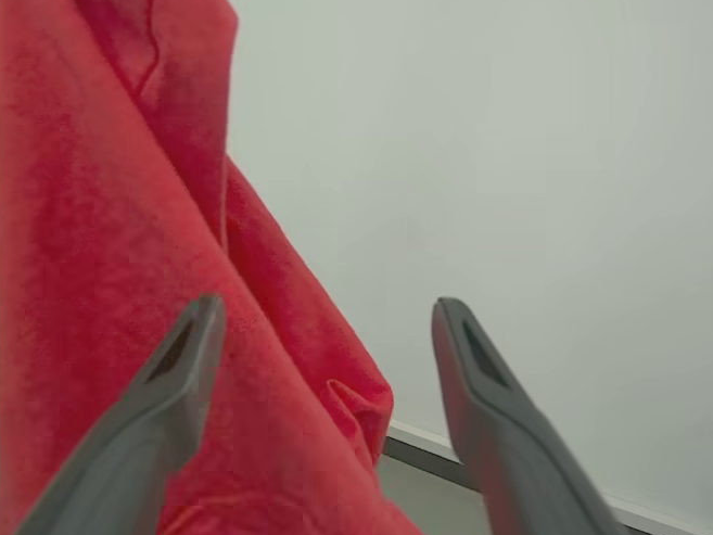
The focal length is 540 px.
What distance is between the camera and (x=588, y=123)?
49.5 cm

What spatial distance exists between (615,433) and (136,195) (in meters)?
0.643

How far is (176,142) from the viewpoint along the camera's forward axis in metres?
0.111

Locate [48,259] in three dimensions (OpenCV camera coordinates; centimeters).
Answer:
(-6.5, -0.1, 10.7)

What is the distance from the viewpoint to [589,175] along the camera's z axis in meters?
0.515

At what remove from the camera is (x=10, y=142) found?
0.338 ft

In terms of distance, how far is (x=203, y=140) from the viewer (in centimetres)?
11.2

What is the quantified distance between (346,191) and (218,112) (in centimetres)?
55.5

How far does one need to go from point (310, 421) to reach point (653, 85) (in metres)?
0.476

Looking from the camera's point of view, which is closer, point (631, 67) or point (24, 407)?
point (24, 407)

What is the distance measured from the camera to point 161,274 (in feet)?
0.359

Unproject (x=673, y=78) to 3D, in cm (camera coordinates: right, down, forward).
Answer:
(27.2, -16.2, 44.9)

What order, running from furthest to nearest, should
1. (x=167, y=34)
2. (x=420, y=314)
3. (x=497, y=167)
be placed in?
(x=420, y=314) → (x=497, y=167) → (x=167, y=34)

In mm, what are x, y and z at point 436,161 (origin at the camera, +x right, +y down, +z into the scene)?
(88, -118, 586)

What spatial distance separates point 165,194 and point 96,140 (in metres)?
0.017

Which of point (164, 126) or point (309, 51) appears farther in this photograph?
point (309, 51)

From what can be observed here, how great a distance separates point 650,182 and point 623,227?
0.163 feet

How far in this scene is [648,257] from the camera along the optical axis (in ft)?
1.705

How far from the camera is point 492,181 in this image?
565mm

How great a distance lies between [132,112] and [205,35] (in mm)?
22

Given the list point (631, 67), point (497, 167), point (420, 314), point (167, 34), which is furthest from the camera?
point (420, 314)

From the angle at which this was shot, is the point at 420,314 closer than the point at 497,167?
No

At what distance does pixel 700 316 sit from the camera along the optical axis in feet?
1.697
